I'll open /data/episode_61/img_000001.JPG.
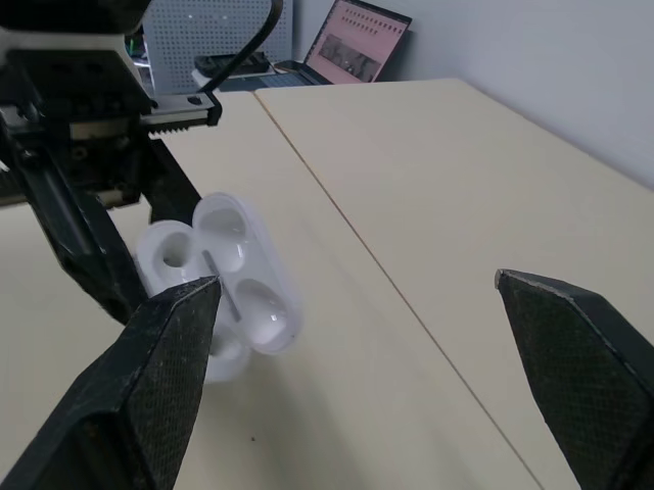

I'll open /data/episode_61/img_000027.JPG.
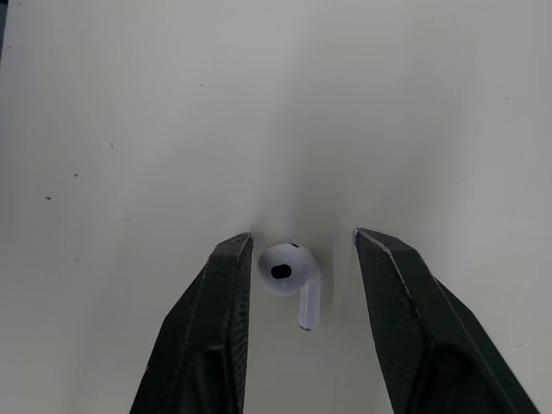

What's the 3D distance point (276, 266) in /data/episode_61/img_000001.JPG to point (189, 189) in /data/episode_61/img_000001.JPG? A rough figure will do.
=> 7 cm
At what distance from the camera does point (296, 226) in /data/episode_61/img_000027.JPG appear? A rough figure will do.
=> 10 cm
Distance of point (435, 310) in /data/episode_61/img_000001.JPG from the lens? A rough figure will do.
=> 31 cm
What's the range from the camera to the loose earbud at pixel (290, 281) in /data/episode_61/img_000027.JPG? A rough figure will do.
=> 10 cm
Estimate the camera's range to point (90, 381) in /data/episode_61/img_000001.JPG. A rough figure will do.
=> 6 cm
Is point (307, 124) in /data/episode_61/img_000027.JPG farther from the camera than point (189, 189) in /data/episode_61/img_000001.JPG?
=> no
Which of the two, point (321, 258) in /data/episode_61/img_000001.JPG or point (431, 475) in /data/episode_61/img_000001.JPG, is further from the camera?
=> point (321, 258) in /data/episode_61/img_000001.JPG
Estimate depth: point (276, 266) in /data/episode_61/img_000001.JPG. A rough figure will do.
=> 11 cm
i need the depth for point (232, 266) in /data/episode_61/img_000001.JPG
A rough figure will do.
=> 12 cm
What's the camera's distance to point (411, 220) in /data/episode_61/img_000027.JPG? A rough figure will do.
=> 10 cm
